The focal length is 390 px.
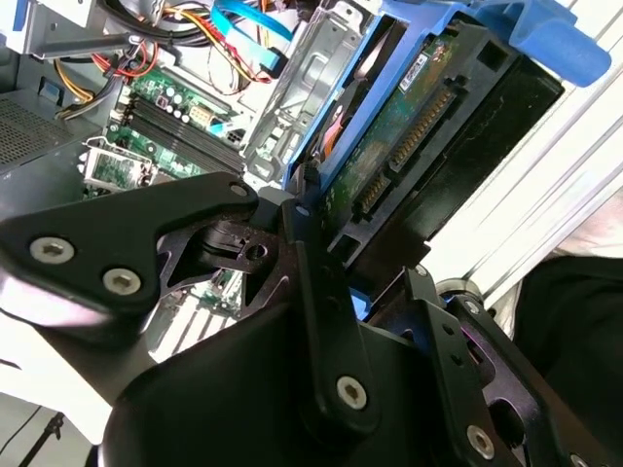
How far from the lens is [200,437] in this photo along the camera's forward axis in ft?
0.178

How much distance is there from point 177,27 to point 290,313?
0.335 m

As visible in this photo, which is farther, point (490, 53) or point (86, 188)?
point (86, 188)

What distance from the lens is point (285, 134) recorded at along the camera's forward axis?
0.404 m

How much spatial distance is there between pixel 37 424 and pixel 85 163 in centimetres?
129.2

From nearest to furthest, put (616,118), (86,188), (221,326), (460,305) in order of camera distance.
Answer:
(460,305) < (616,118) < (86,188) < (221,326)

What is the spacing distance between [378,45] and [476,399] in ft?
0.462

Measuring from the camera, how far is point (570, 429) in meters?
0.086

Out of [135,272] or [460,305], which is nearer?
[135,272]

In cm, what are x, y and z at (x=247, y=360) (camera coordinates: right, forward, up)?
(-1.1, 6.9, -2.3)

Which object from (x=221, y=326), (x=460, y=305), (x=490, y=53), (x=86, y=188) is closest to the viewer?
(x=490, y=53)

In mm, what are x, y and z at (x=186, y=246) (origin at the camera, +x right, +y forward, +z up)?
(-34, 106, -4)

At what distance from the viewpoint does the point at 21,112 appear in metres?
0.373

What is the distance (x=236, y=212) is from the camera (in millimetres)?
106

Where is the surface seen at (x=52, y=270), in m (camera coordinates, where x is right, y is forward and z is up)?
(-0.042, 0.062, -0.006)

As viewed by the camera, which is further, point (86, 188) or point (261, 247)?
point (86, 188)

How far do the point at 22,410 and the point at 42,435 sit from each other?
0.129 metres

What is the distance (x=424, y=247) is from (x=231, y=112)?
0.325 meters

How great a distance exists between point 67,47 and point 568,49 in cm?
31.4

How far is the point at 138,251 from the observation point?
2.93 inches

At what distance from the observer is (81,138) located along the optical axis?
1.287 ft

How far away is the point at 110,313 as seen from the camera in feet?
0.206

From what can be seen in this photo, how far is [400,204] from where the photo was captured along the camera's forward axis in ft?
0.389
